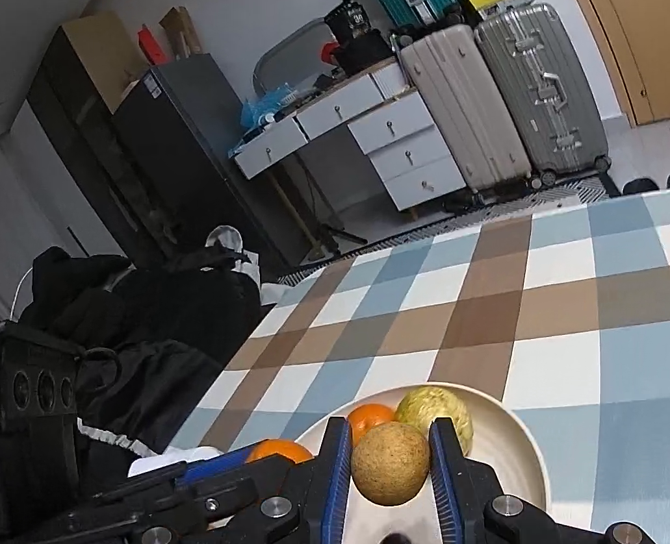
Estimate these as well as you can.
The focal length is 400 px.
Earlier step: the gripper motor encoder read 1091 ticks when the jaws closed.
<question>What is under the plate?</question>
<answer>The plate is on a checked tablecloth.</answer>
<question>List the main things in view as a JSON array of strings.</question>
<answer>["gripper", "brown round object", "orange fruits", "yellow-green round object", "plate", "checked tablecloth", "suitcases", "white desk with drawers", "dark cabinet", "black clothing"]</answer>
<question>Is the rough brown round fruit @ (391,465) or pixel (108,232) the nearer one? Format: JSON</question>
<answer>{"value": "rough brown round fruit @ (391,465)"}</answer>
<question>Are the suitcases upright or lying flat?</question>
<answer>Standing upright</answer>
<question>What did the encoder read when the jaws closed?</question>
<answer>1091 ticks</answer>
